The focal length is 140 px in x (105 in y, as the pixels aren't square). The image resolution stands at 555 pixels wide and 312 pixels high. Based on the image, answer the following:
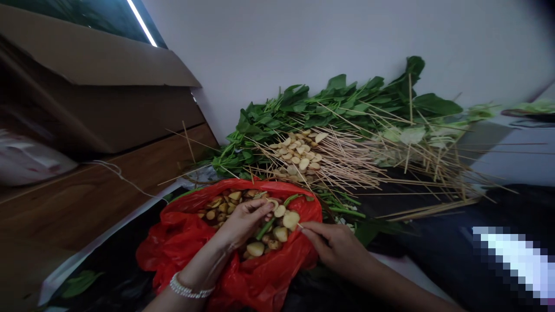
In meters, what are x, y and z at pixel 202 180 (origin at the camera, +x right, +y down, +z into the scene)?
(-0.276, 0.100, 0.465)

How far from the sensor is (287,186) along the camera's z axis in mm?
336

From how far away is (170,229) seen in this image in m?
0.298

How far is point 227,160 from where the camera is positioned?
48.1 centimetres

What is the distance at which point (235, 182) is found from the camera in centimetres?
36.5

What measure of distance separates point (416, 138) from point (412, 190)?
198 mm

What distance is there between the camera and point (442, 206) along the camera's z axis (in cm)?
33.2

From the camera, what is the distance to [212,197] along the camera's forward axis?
36.5 centimetres

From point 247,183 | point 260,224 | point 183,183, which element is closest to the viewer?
point 260,224

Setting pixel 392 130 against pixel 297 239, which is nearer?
pixel 297 239

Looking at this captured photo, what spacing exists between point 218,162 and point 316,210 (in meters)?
0.368

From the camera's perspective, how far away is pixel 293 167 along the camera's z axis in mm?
432

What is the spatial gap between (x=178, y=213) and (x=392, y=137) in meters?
0.644

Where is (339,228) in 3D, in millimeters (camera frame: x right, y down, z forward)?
(84, 139, 199)

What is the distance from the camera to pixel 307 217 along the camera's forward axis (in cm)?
28.5

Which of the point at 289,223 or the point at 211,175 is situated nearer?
the point at 289,223

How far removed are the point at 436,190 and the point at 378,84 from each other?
433 mm

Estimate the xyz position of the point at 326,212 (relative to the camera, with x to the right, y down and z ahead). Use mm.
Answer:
(105, 172, 322)

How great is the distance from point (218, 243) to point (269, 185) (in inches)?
6.70

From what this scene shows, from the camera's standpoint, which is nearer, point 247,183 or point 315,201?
point 315,201

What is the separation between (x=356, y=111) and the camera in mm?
393

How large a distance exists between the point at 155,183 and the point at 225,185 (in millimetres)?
242

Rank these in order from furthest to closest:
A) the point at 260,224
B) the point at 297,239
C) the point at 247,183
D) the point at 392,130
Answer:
the point at 392,130 → the point at 247,183 → the point at 260,224 → the point at 297,239
